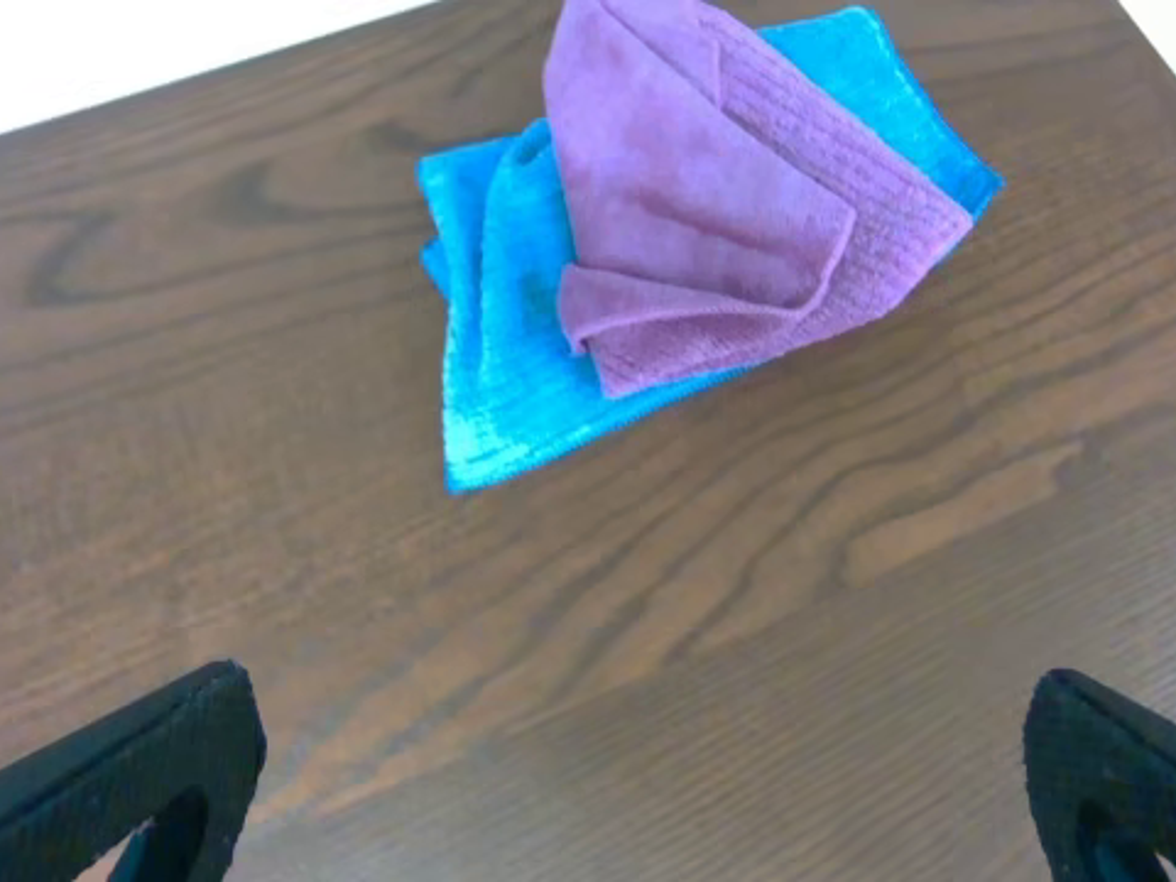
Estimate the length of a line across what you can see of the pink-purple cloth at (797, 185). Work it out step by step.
Physical span ≈ 15.7 cm
Edges: (567, 200), (926, 177)
Apparent span = √((926 - 567)² + (200 - 177)²) = 360 px
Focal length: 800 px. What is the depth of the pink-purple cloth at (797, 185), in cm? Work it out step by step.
Distance from the camera = focal length × physical span / apparent span = 800 × 15.7 / 360 = 34.9 cm
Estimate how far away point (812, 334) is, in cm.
33.7
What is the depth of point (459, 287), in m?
0.330
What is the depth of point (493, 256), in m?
0.329
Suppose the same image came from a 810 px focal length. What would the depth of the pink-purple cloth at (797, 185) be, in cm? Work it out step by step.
Distance from the camera = focal length × physical span / apparent span = 810 × 15.7 / 360 = 35.3 cm
